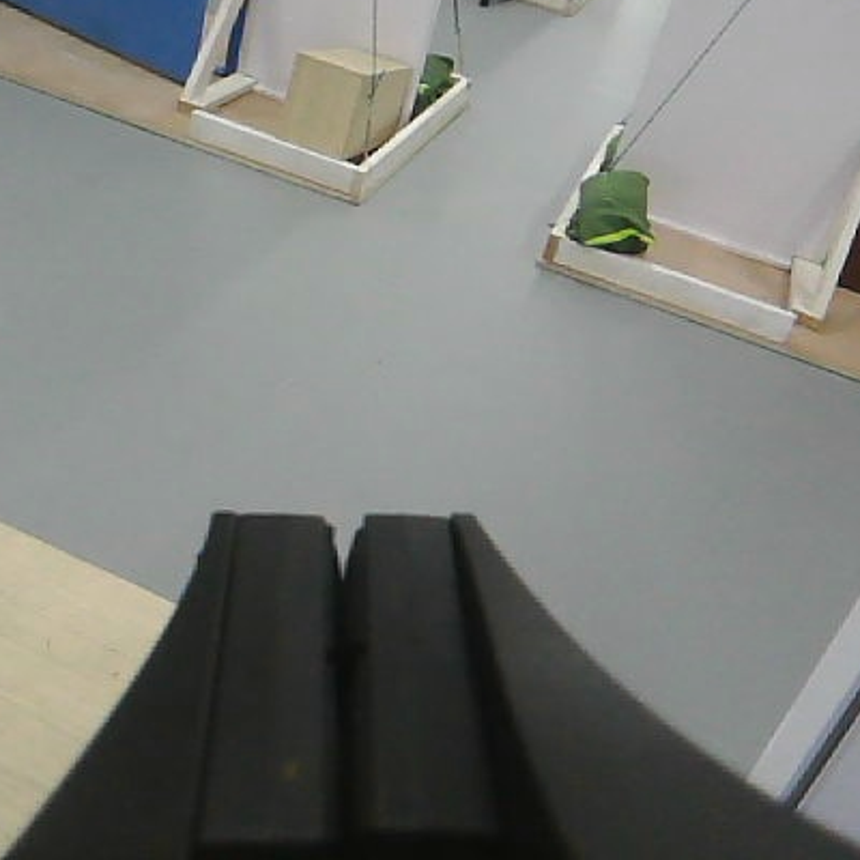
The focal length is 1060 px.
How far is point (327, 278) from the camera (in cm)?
248.9
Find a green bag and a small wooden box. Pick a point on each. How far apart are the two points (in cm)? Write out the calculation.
Green bag: at (609, 220), depth ≈ 275.7 cm
Small wooden box: at (327, 97), depth ≈ 290.3 cm
Offset in the image plane ≈ 81.0 cm
Depth offset = 290.3 - 275.7 = 14.6 cm
Distance = sqrt(offset in the image plane^2 + depth offset^2) = sqrt(81.0^2 + 14.6^2) = 82.3 cm
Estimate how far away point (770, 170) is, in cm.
305.1
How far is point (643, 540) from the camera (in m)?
1.899
